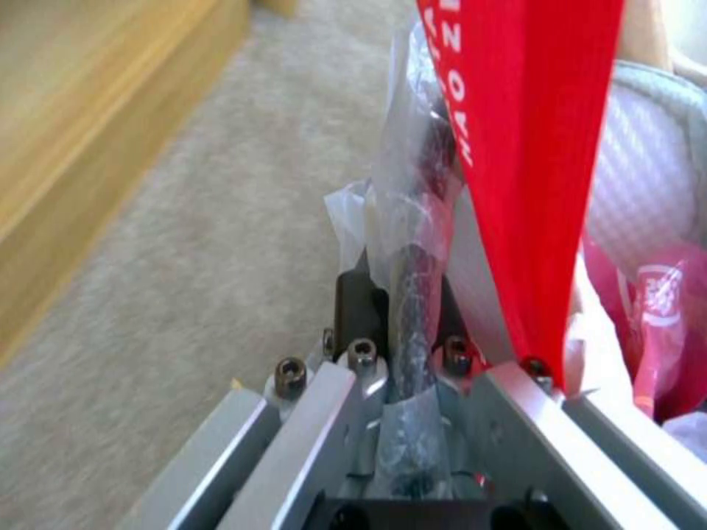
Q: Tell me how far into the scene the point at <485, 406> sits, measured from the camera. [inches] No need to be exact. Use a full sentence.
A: Measured from the camera, the point at <485, 406> is 3 inches away.
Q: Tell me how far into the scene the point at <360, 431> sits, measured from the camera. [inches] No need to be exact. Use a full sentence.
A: Measured from the camera, the point at <360, 431> is 4 inches away.
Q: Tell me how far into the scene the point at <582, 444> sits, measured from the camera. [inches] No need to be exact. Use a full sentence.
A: Measured from the camera, the point at <582, 444> is 3 inches away.
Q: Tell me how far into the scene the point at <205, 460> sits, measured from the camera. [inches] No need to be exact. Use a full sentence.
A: Measured from the camera, the point at <205, 460> is 3 inches away.
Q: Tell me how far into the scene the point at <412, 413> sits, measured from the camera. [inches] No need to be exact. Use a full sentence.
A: Measured from the camera, the point at <412, 413> is 4 inches away.
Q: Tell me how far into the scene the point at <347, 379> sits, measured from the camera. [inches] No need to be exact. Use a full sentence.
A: Measured from the camera, the point at <347, 379> is 3 inches away.
